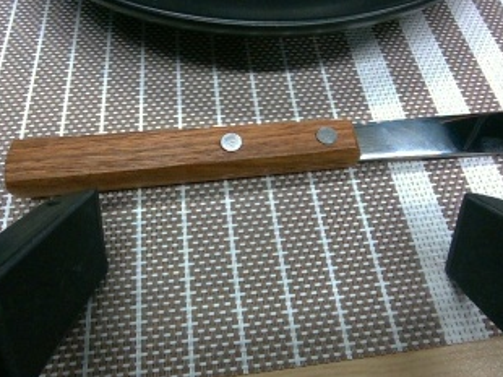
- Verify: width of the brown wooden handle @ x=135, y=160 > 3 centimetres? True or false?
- False.
